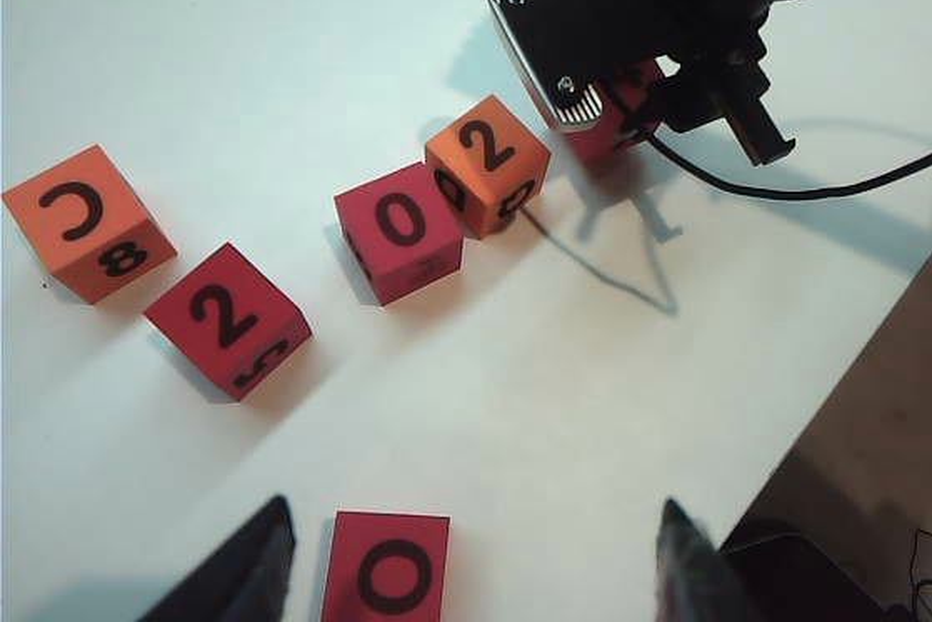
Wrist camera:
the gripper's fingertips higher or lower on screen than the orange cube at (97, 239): lower
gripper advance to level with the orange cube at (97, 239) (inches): 10
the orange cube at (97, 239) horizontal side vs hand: left
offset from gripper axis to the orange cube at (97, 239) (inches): 8 left / 4 down
